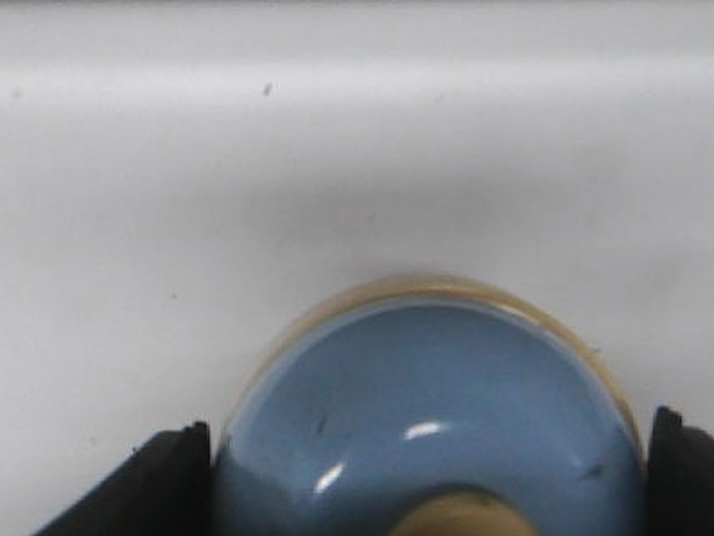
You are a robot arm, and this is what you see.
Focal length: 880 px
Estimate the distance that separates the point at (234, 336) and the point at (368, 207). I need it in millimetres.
Looks like 39 mm.
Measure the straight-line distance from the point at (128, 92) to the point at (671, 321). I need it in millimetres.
Around 127 mm.
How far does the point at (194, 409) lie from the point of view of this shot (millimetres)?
Approximately 187 mm.
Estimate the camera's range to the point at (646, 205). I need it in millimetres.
Close to 193 mm.
